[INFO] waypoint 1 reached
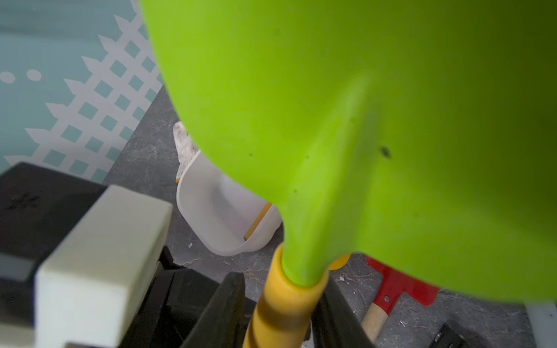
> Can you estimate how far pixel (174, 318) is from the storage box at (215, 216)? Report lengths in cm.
That's roughly 24.6 centimeters.
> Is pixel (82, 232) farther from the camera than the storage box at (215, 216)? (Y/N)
N
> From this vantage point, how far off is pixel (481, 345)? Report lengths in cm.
Somewhere near 21.5 centimeters.
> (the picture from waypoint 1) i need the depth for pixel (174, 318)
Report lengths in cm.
Looks like 12.5 centimeters.
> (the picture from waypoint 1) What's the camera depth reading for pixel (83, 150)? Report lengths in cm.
The depth is 54.8 centimeters.
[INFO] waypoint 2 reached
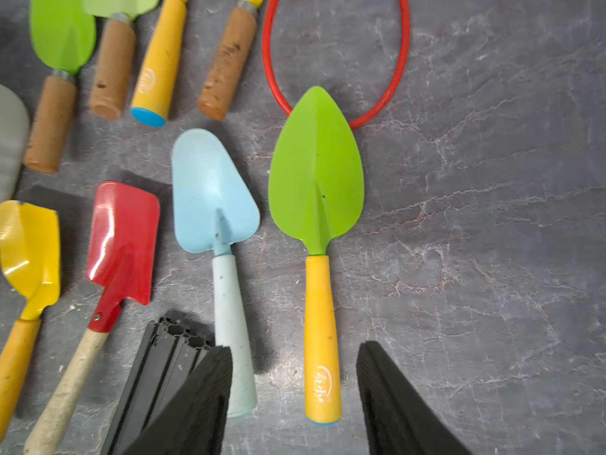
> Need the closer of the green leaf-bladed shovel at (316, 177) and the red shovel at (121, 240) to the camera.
It looks like the green leaf-bladed shovel is nearer.
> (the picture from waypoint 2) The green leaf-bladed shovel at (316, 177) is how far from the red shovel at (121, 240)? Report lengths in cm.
Around 18.3 centimeters.
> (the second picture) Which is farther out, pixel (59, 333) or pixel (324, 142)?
That would be pixel (59, 333).
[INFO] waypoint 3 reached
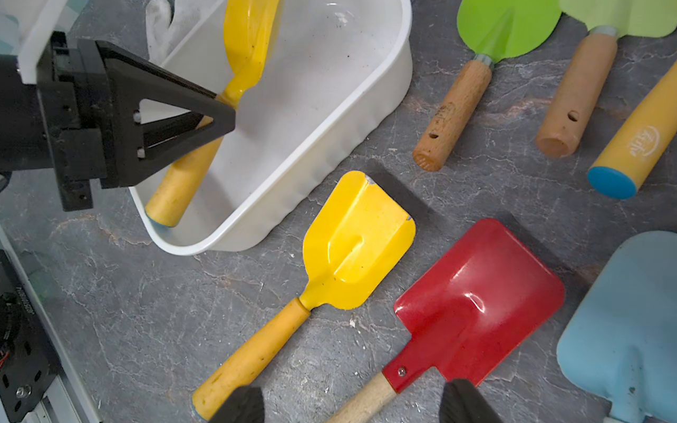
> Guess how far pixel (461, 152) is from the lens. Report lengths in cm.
Somewhere near 25.8 centimeters.
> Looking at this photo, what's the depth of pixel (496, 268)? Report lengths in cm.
Estimated at 22.1 centimeters.
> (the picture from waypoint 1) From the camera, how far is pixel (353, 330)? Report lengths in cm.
It's roughly 7.0 centimeters from the lens.
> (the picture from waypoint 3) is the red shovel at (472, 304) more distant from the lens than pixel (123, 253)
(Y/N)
N
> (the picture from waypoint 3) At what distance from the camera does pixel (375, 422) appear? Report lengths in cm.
Estimated at 24.0 centimeters.
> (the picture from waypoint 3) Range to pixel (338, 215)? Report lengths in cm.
It's about 27.0 centimeters away.
